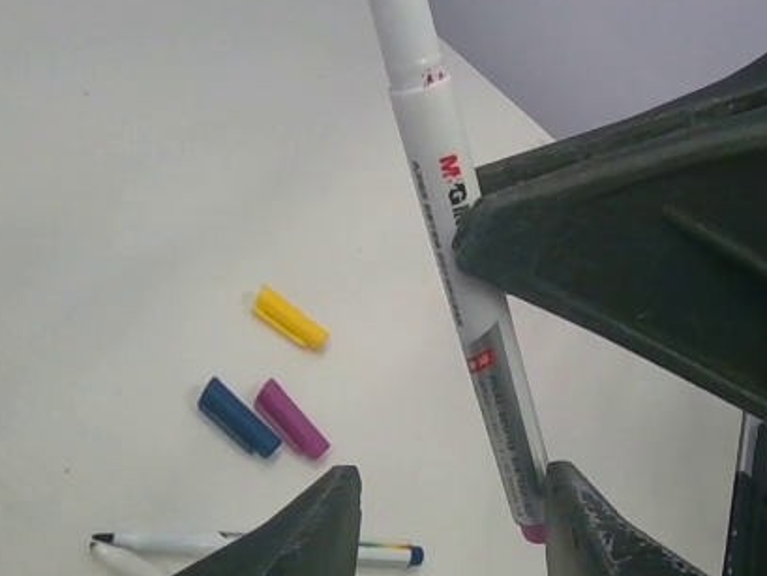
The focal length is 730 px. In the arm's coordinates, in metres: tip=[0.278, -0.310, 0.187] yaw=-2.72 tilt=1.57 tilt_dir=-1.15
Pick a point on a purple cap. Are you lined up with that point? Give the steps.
Purple cap: at (276, 406)
Where the gripper would land if lowered vertically: (451, 479)
Offset right in the picture ≈ -0.005 m
Offset up in the picture ≈ 0.125 m
Picture right, in the arm's axes = (cos(yaw), sin(yaw)) = (cos(-2.72), sin(-2.72)) = (-0.912, -0.409)
Picture up, in the arm's axes = (-sin(yaw), cos(yaw)) = (0.409, -0.912)
Move = offset right × picture right + offset up × picture up = -0.005 × (-0.912, -0.409) + 0.125 × (0.409, -0.912) = (0.056, -0.112) m
Target = tip + move = (0.278, -0.310) + (0.056, -0.112) = (0.334, -0.422) m
Distance to move = √(0.056² + (-0.112)²) = 0.125 m
Lined up (within 0.02 m)? 0.125 ≥ 0.02, so no
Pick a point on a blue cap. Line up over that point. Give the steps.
Blue cap: at (222, 406)
Where the gripper would land if lowered vertically: (451, 479)
Offset right in the picture ≈ -0.028 m
Offset up in the picture ≈ 0.114 m
Picture right, in the arm's axes = (cos(yaw), sin(yaw)) = (cos(-2.72), sin(-2.72)) = (-0.912, -0.409)
Picture up, in the arm's axes = (-sin(yaw), cos(yaw)) = (0.409, -0.912)
Move = offset right × picture right + offset up × picture up = -0.028 × (-0.912, -0.409) + 0.114 × (0.409, -0.912) = (0.072, -0.093) m
Target = tip + move = (0.278, -0.310) + (0.072, -0.093) = (0.350, -0.403) m
Distance to move = √(0.072² + (-0.093)²) = 0.118 m
Already lined up (within 0.02 m)? 0.118 ≥ 0.02, so no
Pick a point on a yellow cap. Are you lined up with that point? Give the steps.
Yellow cap: at (270, 304)
Where the gripper would land if lowered vertically: (451, 479)
Offset right in the picture ≈ -0.020 m
Offset up in the picture ≈ 0.180 m
Picture right, in the arm's axes = (cos(yaw), sin(yaw)) = (cos(-2.72), sin(-2.72)) = (-0.912, -0.409)
Picture up, in the arm's axes = (-sin(yaw), cos(yaw)) = (0.409, -0.912)
Move = offset right × picture right + offset up × picture up = -0.020 × (-0.912, -0.409) + 0.180 × (0.409, -0.912) = (0.092, -0.156) m
Target = tip + move = (0.278, -0.310) + (0.092, -0.156) = (0.370, -0.466) m
Distance to move = √(0.092² + (-0.156)²) = 0.181 m
Lined up (within 0.02 m)? 0.181 ≥ 0.02, so no
